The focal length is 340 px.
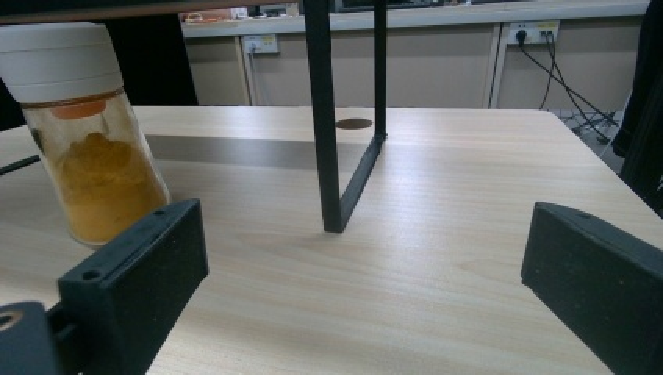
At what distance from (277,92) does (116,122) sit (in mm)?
1512

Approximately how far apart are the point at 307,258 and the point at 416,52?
1346mm

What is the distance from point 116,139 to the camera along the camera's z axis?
0.249 metres

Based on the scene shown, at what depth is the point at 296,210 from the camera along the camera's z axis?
1.045 ft

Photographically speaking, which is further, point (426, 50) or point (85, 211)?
point (426, 50)

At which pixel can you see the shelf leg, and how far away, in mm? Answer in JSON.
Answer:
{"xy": [326, 117], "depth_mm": 245}

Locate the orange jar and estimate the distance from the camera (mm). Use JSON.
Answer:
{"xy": [86, 133], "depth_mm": 236}

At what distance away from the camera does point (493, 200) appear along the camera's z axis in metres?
0.315

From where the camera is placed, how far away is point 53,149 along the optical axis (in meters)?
0.234

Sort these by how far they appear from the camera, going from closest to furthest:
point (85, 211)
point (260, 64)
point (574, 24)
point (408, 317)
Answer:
point (408, 317)
point (85, 211)
point (574, 24)
point (260, 64)

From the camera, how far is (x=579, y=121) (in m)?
1.331

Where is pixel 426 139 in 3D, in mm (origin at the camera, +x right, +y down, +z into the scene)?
(131, -66, 469)

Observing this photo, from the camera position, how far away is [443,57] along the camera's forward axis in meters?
1.373

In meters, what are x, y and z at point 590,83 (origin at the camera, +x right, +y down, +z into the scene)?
(0.969, -0.390, 1.263)

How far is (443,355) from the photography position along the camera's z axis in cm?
17.9

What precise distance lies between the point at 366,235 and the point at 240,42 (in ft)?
5.269

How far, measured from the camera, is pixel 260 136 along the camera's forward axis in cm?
51.6

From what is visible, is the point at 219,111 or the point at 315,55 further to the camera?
the point at 219,111

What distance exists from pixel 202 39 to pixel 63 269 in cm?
170.3
